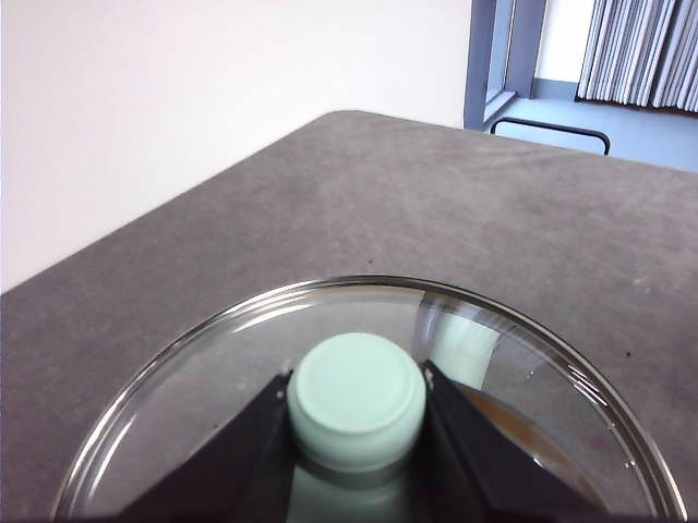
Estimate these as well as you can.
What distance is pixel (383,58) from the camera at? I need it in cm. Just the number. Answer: 96.9
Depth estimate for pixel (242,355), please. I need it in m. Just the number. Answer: 0.180
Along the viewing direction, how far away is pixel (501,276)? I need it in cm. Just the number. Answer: 48.1
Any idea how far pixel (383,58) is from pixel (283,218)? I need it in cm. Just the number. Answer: 53.9
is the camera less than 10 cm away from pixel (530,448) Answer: no
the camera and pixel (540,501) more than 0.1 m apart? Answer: no
